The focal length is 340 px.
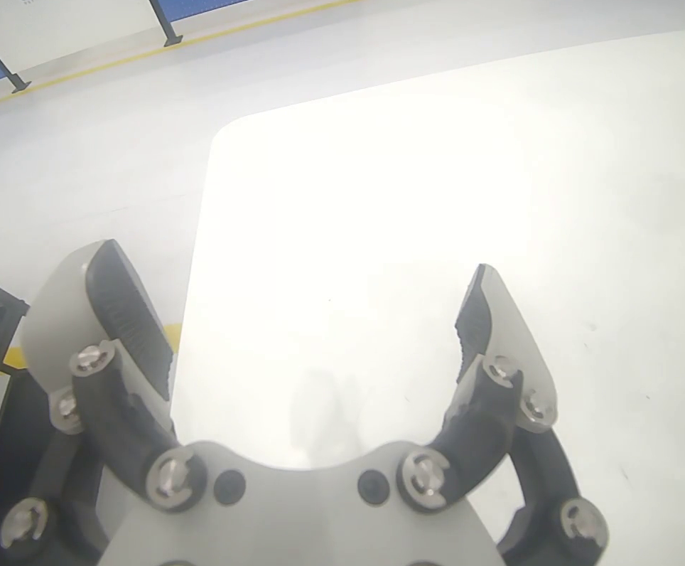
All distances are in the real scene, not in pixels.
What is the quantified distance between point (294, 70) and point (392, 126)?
1.987 m

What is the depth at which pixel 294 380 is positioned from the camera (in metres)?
0.249

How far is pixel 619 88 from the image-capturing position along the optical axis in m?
0.367

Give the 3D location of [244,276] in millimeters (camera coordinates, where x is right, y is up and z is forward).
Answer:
(-89, 6, 303)

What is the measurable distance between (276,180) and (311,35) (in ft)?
7.942

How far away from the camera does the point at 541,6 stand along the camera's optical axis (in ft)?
6.520

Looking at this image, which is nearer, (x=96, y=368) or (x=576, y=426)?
(x=96, y=368)

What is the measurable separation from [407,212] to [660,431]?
225 millimetres

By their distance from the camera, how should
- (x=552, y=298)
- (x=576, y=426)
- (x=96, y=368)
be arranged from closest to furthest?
(x=96, y=368) < (x=576, y=426) < (x=552, y=298)

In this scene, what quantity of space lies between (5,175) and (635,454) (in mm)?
2958

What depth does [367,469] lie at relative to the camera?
0.217 feet

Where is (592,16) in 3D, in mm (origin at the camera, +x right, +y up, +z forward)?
(1476, 1544, 1866)

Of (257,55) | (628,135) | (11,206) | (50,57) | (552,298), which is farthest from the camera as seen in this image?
(50,57)

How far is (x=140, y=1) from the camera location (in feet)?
7.152

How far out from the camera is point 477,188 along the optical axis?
322mm

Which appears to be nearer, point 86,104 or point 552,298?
point 552,298

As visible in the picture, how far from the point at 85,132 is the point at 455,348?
267.5 cm

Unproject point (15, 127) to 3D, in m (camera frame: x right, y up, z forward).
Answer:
(-2.523, 1.184, 2.198)

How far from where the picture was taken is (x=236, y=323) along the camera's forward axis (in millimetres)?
278

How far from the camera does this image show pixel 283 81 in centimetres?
192.7

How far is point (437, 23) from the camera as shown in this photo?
203.8 cm

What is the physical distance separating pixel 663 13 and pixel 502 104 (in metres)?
2.608

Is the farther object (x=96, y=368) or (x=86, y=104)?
(x=86, y=104)
